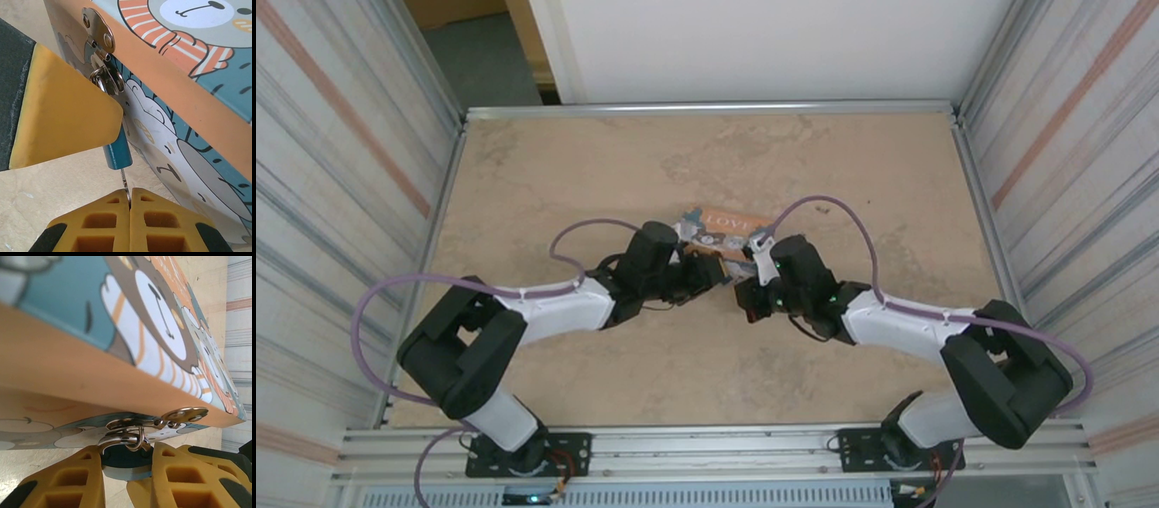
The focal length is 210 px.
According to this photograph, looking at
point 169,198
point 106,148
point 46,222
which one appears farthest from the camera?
point 46,222

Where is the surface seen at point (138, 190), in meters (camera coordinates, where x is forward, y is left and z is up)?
(0.089, -0.006, -0.028)

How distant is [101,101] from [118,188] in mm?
112

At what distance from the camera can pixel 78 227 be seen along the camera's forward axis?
6.3 centimetres

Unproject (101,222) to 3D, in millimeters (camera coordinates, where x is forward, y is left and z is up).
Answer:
(75, 9, -35)

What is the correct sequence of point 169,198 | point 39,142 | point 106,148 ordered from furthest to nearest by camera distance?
point 169,198 → point 106,148 → point 39,142

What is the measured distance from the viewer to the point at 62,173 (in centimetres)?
19.5

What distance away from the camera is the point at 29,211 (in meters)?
0.195

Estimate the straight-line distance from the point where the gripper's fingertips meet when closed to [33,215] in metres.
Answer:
0.141

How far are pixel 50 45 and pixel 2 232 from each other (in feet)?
0.703

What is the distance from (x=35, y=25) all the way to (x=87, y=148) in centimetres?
28.5

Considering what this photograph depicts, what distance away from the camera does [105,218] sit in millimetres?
74

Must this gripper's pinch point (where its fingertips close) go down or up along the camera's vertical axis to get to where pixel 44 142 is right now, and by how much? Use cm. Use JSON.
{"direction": "up", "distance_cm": 2.8}

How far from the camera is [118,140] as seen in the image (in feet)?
0.277

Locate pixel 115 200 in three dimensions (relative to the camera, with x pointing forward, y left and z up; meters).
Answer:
(0.082, 0.004, -0.030)

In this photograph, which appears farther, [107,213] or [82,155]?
[82,155]

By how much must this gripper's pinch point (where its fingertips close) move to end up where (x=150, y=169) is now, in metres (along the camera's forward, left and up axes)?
(0.070, -0.016, -0.001)

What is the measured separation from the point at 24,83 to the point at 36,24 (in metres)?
0.284

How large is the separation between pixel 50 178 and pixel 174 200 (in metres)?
0.117

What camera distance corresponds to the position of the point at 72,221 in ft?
0.216

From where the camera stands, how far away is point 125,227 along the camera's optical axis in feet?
0.206

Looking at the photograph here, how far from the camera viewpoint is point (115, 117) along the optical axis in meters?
0.080

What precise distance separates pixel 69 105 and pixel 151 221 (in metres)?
0.049

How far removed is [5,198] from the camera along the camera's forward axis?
0.211 metres

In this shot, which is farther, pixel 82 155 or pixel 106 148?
pixel 82 155

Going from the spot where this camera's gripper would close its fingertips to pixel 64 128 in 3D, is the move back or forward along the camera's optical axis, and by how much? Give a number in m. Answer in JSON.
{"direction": "back", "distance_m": 0.030}
